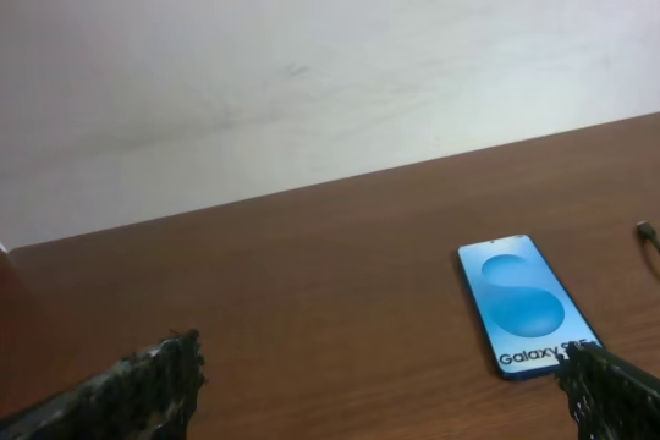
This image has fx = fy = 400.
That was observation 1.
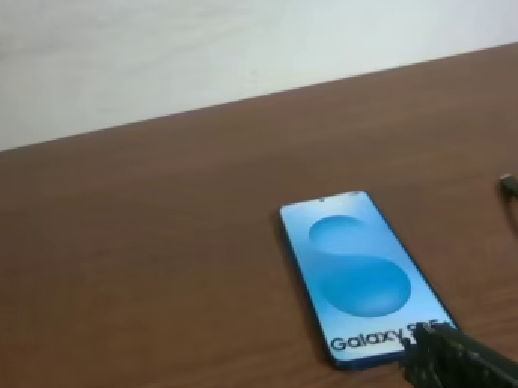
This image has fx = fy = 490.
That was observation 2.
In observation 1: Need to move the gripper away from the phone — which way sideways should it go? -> left
